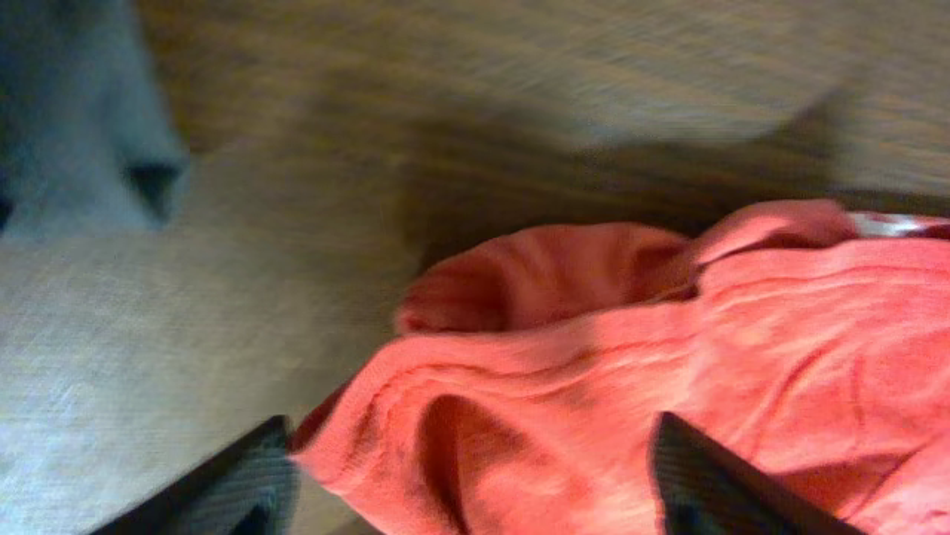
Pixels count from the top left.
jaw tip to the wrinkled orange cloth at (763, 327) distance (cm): 9.1
